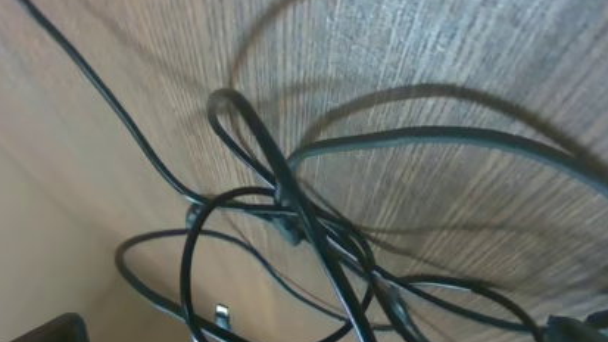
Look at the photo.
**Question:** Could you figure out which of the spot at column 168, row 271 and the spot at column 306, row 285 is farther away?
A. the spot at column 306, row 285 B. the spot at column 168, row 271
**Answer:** B.

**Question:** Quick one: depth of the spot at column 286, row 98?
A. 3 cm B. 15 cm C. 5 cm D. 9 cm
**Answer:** B.

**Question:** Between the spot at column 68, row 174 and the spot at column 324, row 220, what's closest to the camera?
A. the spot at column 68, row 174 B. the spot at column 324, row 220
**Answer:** B.

